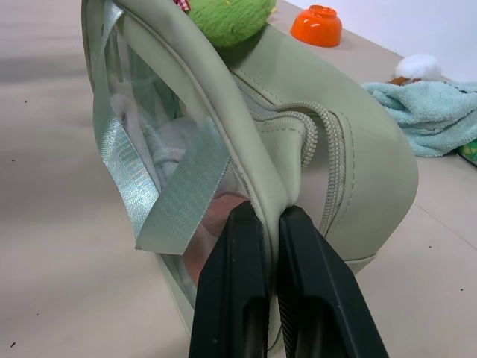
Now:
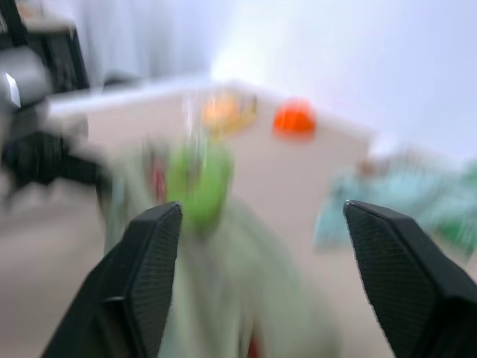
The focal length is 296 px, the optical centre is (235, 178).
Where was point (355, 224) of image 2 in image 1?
on the gripper
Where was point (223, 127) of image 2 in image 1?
hidden
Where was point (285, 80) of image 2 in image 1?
out of view
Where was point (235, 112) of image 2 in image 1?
hidden
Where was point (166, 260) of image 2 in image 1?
on the gripper
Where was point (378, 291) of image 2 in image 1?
on the gripper
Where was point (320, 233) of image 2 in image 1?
hidden
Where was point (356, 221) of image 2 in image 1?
on the gripper
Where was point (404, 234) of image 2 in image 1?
on the gripper
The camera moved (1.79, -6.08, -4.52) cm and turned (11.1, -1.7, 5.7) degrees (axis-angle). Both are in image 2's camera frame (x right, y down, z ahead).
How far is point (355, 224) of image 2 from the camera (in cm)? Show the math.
In image 1: it moves with the camera, so can't triangulate
Depth ≈ 9.7 cm
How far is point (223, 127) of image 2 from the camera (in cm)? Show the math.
In image 1: hidden, so can't triangulate
Depth ≈ 66.3 cm
